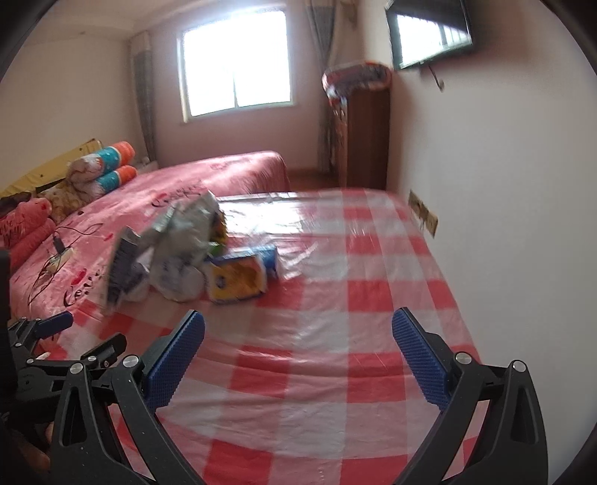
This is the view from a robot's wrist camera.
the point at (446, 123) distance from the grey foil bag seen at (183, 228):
37.5 inches
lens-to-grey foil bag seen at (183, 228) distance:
11.9 inches
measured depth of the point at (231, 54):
76.5 inches
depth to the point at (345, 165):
64.0 inches
